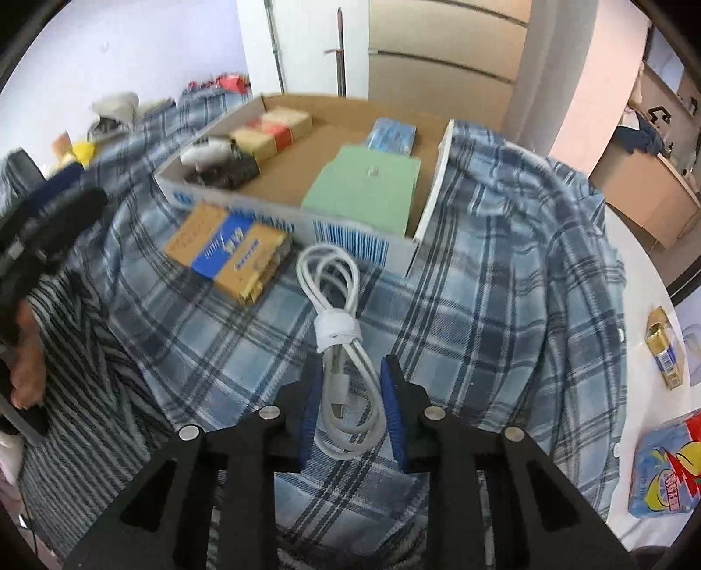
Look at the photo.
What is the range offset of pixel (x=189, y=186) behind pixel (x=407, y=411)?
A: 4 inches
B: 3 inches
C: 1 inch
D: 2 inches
A

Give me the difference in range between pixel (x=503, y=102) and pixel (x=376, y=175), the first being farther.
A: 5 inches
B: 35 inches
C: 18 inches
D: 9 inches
C

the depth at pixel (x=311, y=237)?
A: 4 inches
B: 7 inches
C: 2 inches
B

